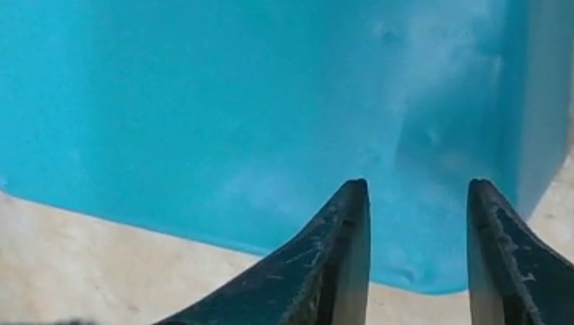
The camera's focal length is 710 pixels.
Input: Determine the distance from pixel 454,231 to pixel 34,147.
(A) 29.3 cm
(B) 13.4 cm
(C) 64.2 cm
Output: B
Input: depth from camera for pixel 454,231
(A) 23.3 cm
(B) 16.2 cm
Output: B
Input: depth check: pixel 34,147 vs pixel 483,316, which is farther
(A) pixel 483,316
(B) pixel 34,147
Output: B
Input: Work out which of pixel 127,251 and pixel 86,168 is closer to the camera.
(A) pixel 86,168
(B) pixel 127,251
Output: A
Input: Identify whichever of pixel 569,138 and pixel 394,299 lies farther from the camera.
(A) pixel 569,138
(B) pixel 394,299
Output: B
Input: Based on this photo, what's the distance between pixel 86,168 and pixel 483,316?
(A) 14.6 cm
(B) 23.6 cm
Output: A
